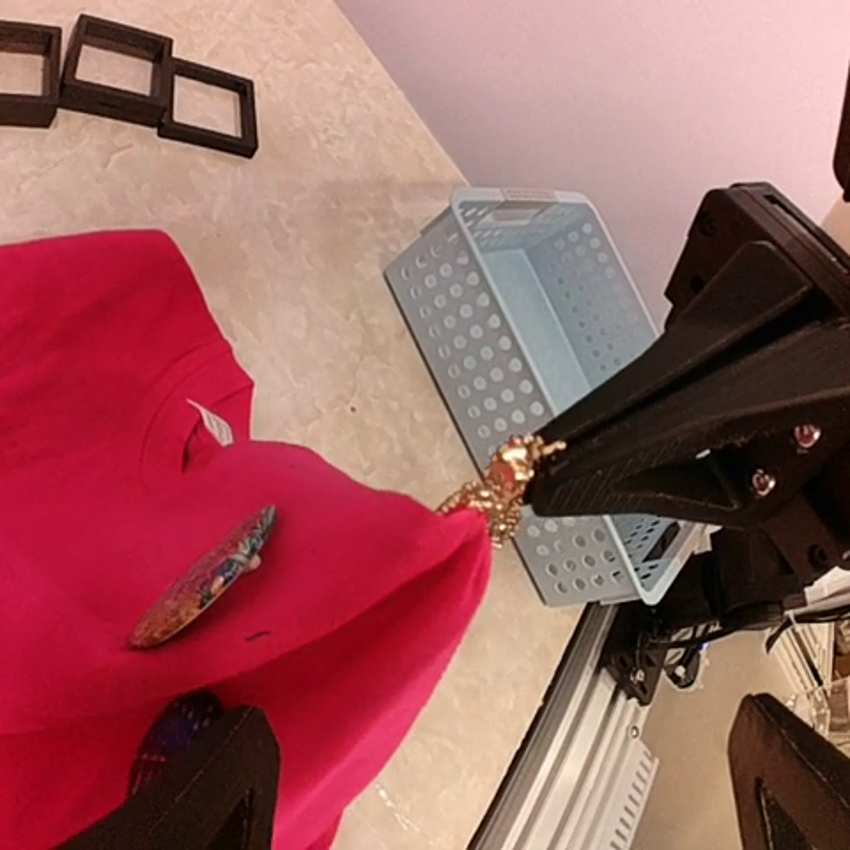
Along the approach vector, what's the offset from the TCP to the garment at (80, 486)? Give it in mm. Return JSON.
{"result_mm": 131}
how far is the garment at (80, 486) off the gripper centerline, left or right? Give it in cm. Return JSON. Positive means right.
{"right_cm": -17.8}
